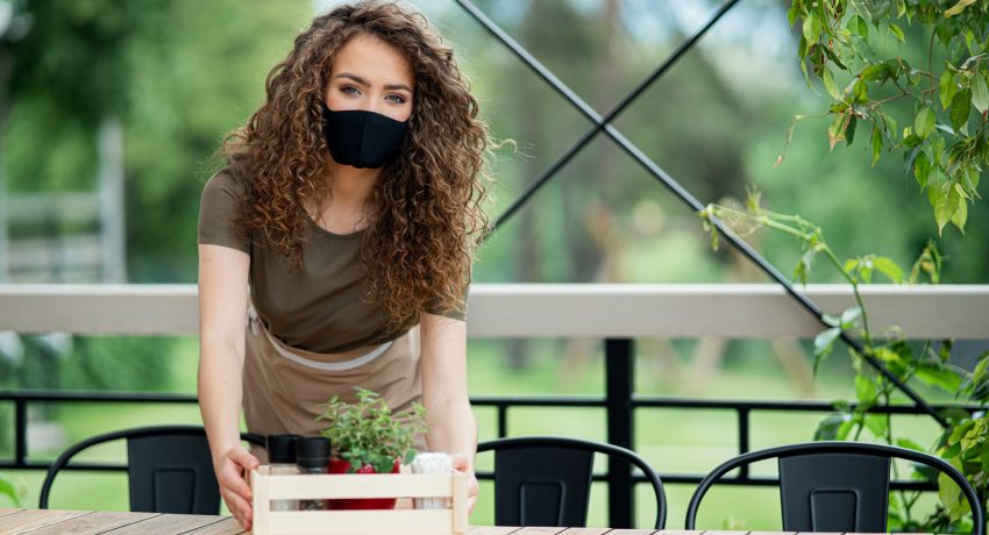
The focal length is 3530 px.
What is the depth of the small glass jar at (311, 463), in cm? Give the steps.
Edge pixels: (313, 436), (313, 509)
Physical size ≈ 10.3 cm
Size in the image = 509 − 436 = 73 px
Distance from the camera = focal length × physical size ÷ size in the image = 3530 × 10.3 ÷ 73 = 498.1 cm
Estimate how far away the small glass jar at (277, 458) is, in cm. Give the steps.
Edge pixels: (281, 433), (284, 510)
Physical size ≈ 10.9 cm
Size in the image = √((284 − 281)² + (510 − 433)²) = 77 px
Distance from the camera = focal length × physical size ÷ size in the image = 3530 × 10.9 ÷ 77 = 499.7 cm
